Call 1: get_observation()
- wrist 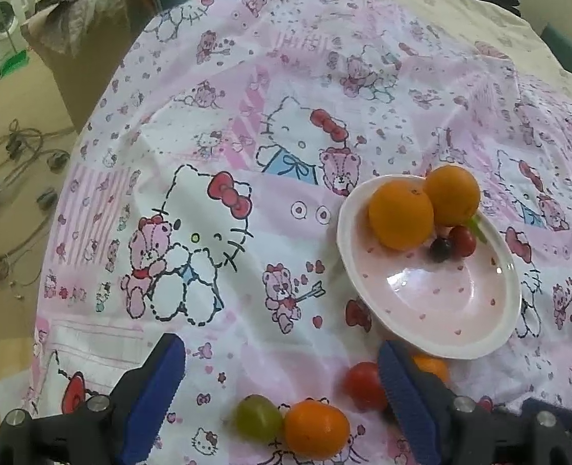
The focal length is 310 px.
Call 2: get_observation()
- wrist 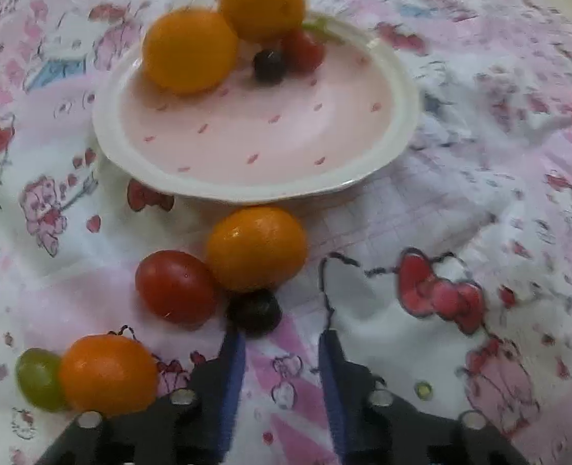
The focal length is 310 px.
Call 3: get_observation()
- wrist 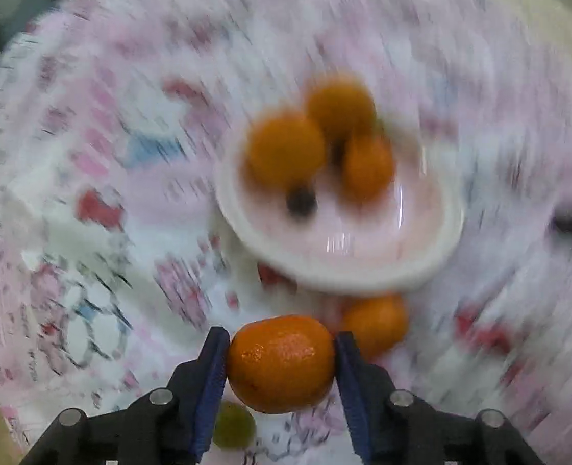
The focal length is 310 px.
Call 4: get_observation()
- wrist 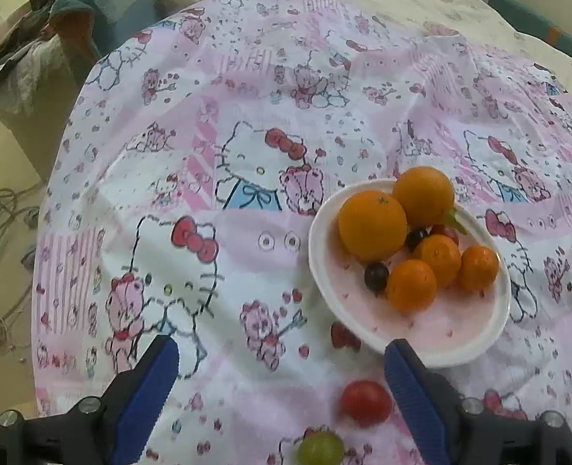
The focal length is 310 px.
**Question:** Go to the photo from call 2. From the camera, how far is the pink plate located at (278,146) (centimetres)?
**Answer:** 17.5 cm

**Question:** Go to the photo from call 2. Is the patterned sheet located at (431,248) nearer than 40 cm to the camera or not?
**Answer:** yes

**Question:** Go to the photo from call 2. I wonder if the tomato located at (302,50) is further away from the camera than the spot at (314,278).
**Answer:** yes

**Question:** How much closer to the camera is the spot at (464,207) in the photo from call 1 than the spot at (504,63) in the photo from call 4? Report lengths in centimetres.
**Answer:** 35.0 cm

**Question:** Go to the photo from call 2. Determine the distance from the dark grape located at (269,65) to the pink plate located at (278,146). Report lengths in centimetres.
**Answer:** 6.3 cm

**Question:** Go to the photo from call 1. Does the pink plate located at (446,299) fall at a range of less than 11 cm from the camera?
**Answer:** no

